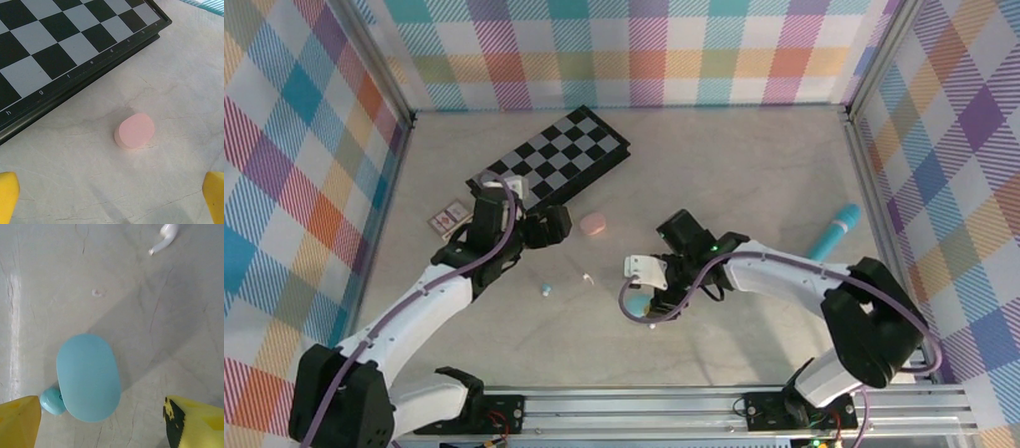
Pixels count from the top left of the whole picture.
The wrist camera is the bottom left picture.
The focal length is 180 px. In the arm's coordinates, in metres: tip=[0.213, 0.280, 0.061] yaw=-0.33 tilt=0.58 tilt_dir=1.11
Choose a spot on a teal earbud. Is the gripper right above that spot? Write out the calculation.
Teal earbud: pixel (52, 401)
Where the gripper would land: (98, 396)
Gap right in the image ~ -0.033 m
Gap up in the image ~ -0.007 m
Image right, in the arm's axes = (cos(yaw), sin(yaw)) = (cos(-0.33), sin(-0.33)) = (0.946, -0.324)
Image up, in the arm's axes = (-sin(yaw), cos(yaw)) = (0.324, 0.946)
Move = gap right * image right + gap up * image up = -0.033 * (0.946, -0.324) + (-0.007) * (0.324, 0.946) = (-0.033, 0.004) m
Goal = tip + move = (0.213, 0.280) + (-0.033, 0.004) = (0.180, 0.284) m
Length of the move = sqrt((-0.033)**2 + 0.004**2) = 0.033 m
Lined up (within 0.02 m)? 0.033 >= 0.02, so no
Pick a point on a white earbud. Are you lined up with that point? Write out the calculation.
White earbud: pixel (164, 235)
Where the gripper would land: (98, 396)
Gap right in the image ~ 0.060 m
Gap up in the image ~ 0.128 m
Image right, in the arm's axes = (cos(yaw), sin(yaw)) = (cos(-0.33), sin(-0.33)) = (0.946, -0.324)
Image up, in the arm's axes = (-sin(yaw), cos(yaw)) = (0.324, 0.946)
Move = gap right * image right + gap up * image up = 0.060 * (0.946, -0.324) + 0.128 * (0.324, 0.946) = (0.098, 0.102) m
Goal = tip + move = (0.213, 0.280) + (0.098, 0.102) = (0.311, 0.382) m
Length of the move = sqrt(0.098**2 + 0.102**2) = 0.141 m
Lined up (within 0.02 m)? 0.141 >= 0.02, so no
